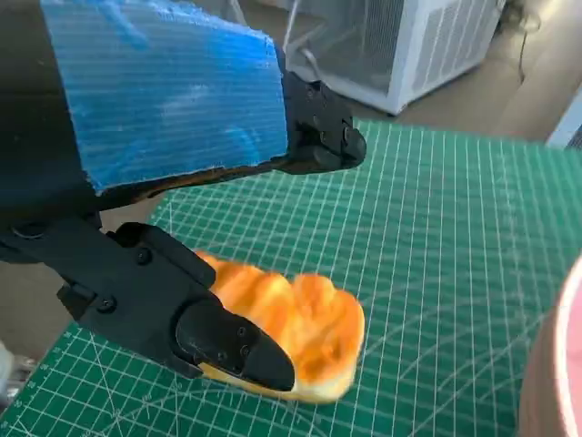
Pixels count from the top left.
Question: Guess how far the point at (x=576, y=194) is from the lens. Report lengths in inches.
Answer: The depth is 10.4 in.

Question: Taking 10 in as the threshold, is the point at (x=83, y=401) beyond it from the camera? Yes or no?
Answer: no

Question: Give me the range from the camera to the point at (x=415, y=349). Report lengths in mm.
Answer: It's about 198 mm away.

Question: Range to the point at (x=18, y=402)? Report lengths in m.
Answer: 0.188 m.

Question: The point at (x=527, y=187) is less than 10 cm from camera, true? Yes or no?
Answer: no

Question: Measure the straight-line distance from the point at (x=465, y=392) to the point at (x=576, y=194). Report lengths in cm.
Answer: Approximately 18.6 cm.

